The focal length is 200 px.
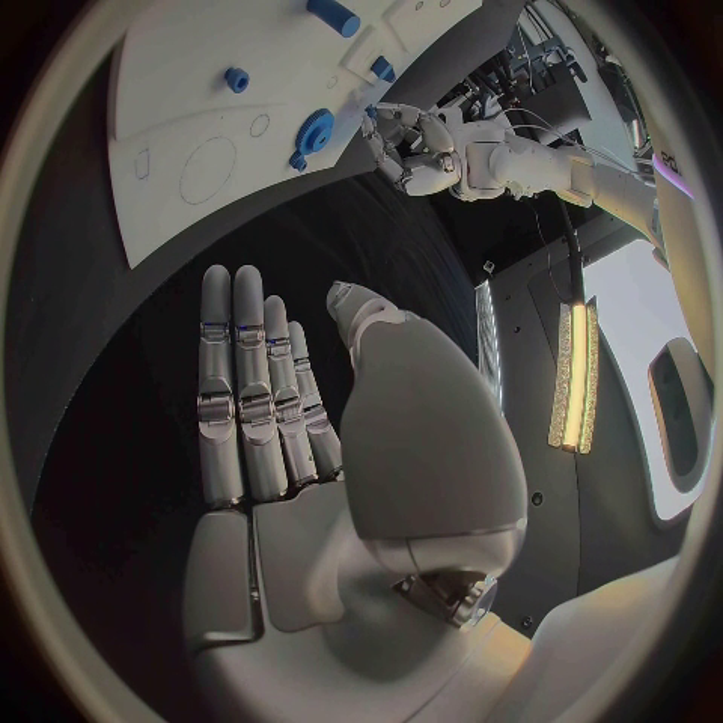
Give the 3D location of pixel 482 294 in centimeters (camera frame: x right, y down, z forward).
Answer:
(192.6, -80.3, 266.6)

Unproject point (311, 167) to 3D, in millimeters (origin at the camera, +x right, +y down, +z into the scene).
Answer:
(-80, -278, 298)

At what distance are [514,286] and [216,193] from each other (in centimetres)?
317.2

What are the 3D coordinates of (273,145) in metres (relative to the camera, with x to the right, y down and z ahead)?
(-0.097, -0.203, 0.176)

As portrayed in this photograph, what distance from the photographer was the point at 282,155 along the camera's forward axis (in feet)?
0.675

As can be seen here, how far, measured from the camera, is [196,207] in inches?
5.94

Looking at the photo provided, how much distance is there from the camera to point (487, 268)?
263.6 centimetres

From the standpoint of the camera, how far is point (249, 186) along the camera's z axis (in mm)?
203

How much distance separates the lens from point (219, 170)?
142 mm

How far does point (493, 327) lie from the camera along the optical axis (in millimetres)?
2250

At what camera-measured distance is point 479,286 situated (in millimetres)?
2790

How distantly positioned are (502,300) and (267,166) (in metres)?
3.015

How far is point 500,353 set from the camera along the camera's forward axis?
199.8 cm

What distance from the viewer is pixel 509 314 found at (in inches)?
82.87
